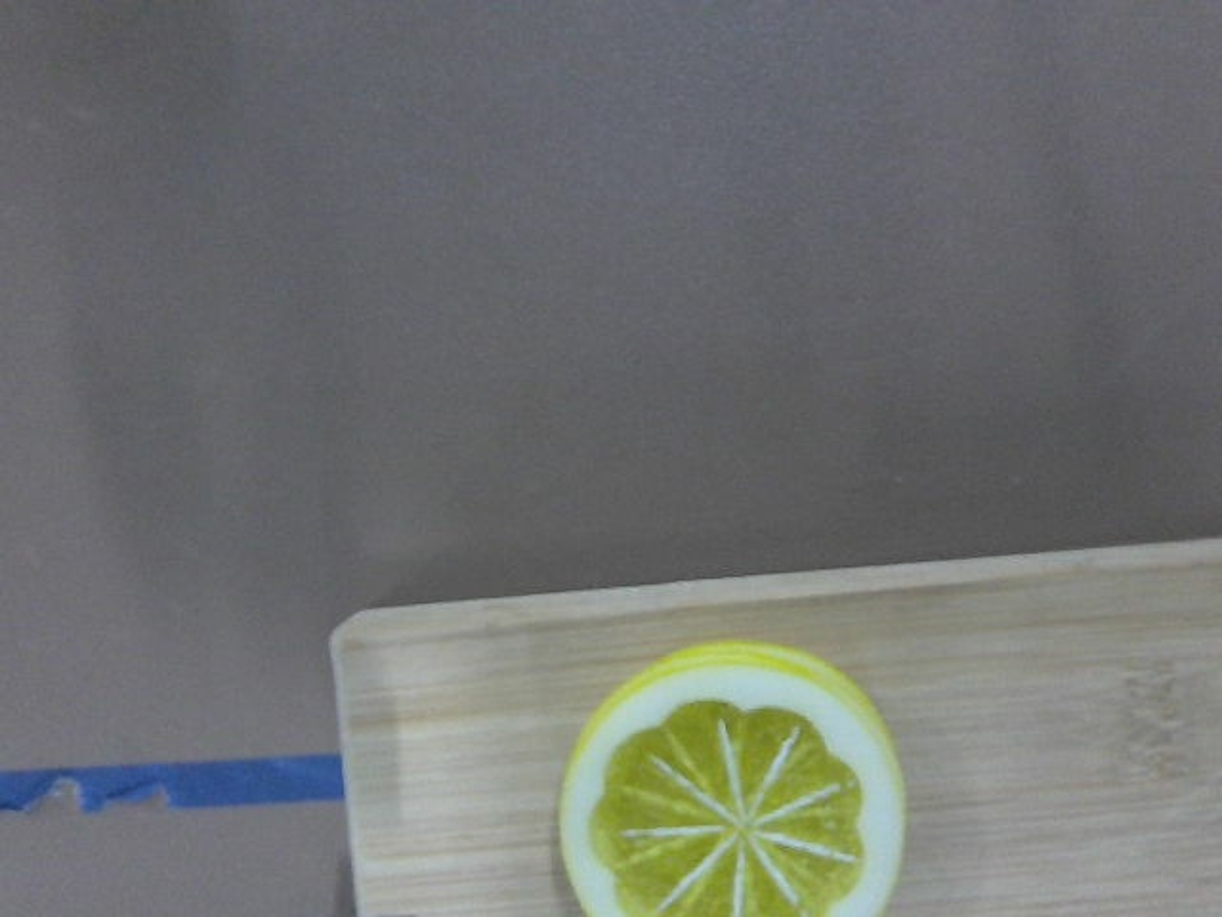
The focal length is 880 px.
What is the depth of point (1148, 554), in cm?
16.9
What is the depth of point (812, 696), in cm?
15.5
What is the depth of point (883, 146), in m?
0.18
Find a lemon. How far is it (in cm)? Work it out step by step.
Pixel: (736, 782)
Endpoints: (566, 779), (902, 779)
Apparent size = 902 - 566 = 336 px
True size: about 6.0 cm
Depth = focal length * true size / apparent size = 880 * 6.0 / 336 = 15.7 cm
